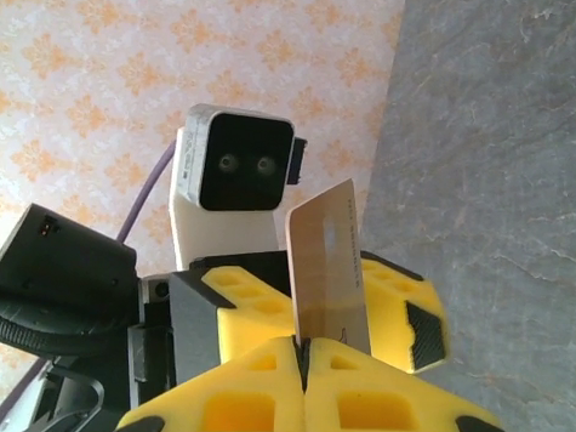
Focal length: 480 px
From the viewpoint of this photo, pixel 233,13 is 66 centimetres away.
The distance between the lens and pixel 211,227 is 20 centimetres.
The distance from the camera to pixel 204,195 minus the distance to pixel 186,324 comes out to 4 centimetres.
Pixel 233,13 lies at a distance from pixel 211,227 of about 55 centimetres.
Pixel 61,64 is at a depth of 64 centimetres.
Between pixel 61,64 and pixel 186,324, the distance is 60 centimetres.
Pixel 417,130 is at a depth of 55 centimetres.
